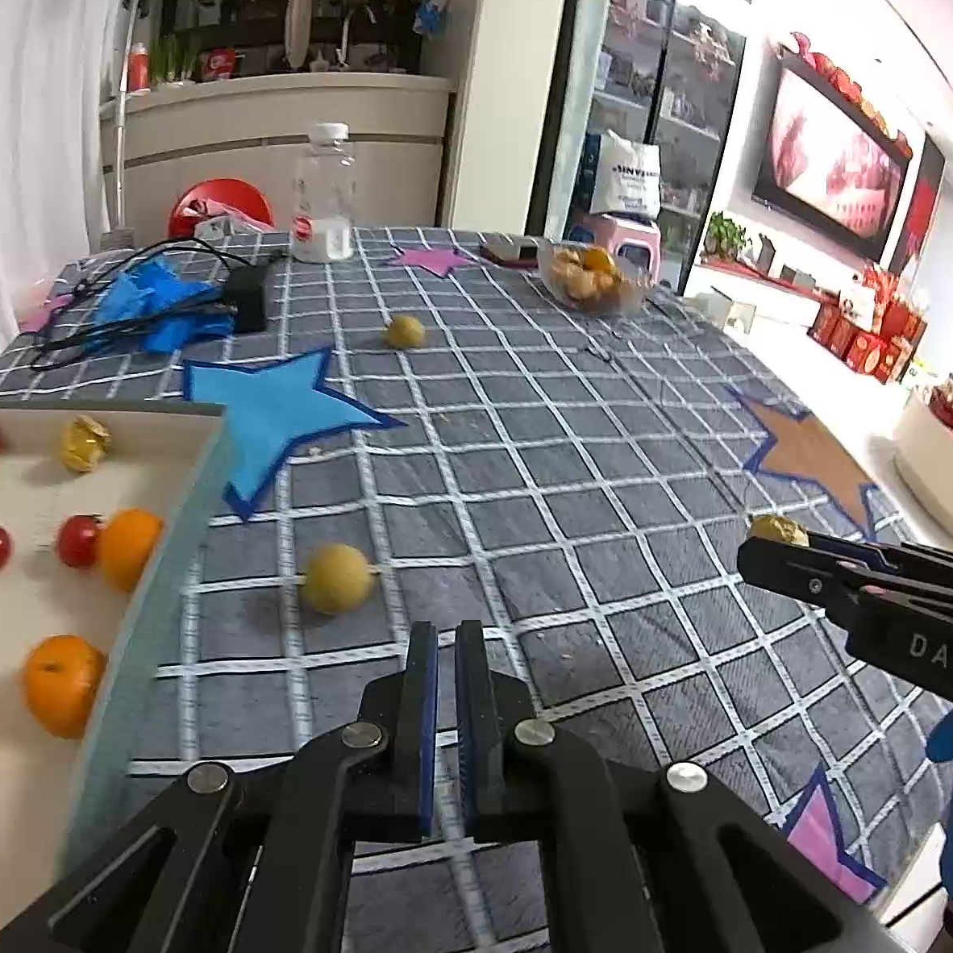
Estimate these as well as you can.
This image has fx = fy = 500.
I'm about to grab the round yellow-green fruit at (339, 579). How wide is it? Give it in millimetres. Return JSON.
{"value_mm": 26}
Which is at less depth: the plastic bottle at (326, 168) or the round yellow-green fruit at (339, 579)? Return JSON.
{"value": "round yellow-green fruit"}
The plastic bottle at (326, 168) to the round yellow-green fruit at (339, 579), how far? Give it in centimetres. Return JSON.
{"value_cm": 45.5}
